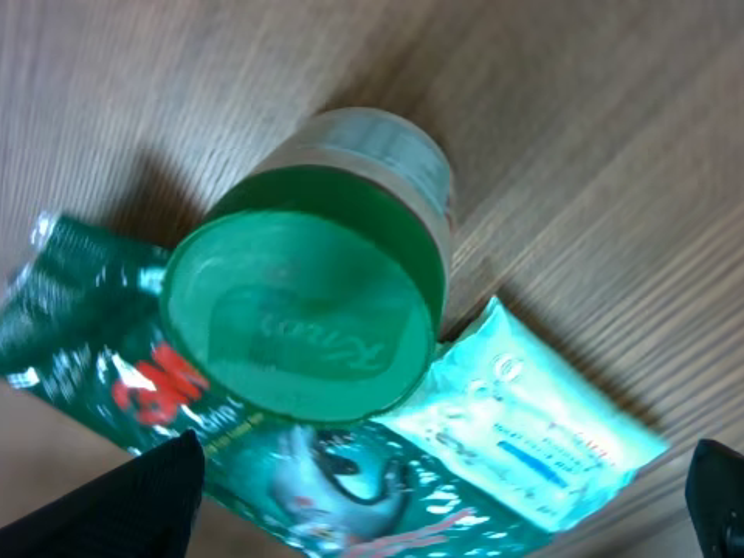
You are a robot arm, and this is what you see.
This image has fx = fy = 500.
Input: fingertips to the green packet at column 344, row 490, forward component along the approach axis only?
Output: Approx. 126 millimetres.
Input: up or down, tool frame, gripper line to the green packet at column 344, row 490, how far
Output: 146 millimetres down.
Input: quick check: the green packet at column 344, row 490 left or right of the tool tip
Output: Left.
